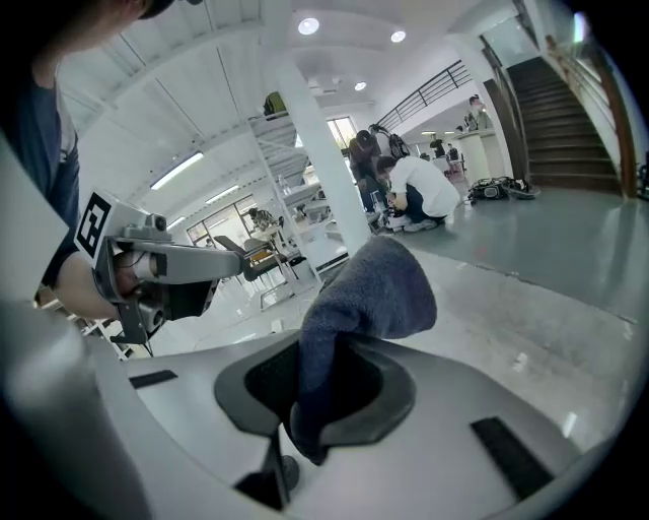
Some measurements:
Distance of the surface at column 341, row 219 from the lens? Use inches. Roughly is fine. 58
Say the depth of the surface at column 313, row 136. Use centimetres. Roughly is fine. 121
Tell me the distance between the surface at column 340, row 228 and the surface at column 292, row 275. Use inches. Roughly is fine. 42
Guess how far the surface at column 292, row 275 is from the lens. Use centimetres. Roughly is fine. 218
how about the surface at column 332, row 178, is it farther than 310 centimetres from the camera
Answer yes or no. no
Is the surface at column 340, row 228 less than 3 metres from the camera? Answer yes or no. yes
